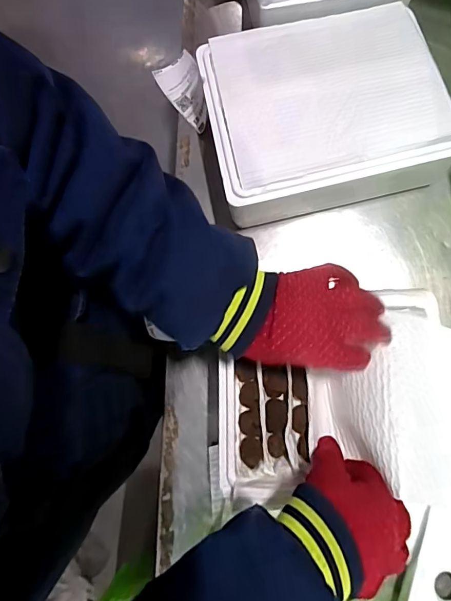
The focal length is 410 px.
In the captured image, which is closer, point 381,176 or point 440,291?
point 381,176

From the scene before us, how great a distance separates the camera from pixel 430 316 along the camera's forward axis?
1.364ft

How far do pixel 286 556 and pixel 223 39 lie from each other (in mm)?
517

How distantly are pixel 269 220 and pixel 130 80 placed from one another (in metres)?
1.240

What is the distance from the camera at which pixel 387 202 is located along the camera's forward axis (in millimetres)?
546

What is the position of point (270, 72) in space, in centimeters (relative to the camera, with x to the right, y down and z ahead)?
(5.6, -28.4, 44.6)

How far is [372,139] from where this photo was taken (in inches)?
16.69

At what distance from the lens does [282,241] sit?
575 mm

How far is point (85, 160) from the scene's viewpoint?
281mm

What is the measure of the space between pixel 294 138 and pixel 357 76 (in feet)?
0.363

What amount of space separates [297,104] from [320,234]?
0.193 metres

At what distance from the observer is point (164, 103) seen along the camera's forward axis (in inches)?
57.13

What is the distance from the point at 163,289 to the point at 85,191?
0.092 meters

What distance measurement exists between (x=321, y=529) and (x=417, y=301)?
0.726ft

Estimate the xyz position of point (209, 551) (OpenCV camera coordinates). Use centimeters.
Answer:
(-0.6, 15.2, 32.0)

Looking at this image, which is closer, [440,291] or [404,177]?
[404,177]

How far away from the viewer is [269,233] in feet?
1.866

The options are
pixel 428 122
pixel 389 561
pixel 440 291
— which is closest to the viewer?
pixel 389 561

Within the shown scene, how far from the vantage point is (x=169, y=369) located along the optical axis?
0.561 meters

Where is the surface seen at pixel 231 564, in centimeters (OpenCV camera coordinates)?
(0.8, 15.3, 30.4)

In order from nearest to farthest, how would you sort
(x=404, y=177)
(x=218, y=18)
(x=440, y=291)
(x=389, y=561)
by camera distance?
(x=389, y=561) → (x=404, y=177) → (x=440, y=291) → (x=218, y=18)

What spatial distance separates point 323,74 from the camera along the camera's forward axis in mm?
430

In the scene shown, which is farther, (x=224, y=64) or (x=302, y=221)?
(x=302, y=221)
